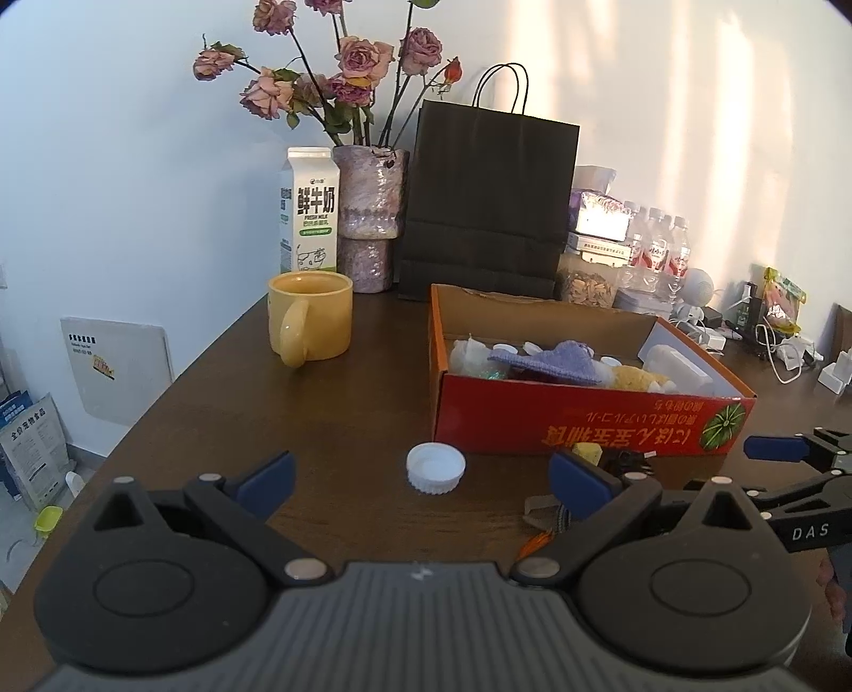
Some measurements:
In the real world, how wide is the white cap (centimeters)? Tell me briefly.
The white cap measures 4.2 cm across.
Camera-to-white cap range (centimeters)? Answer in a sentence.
The range from the camera to the white cap is 27.2 cm.
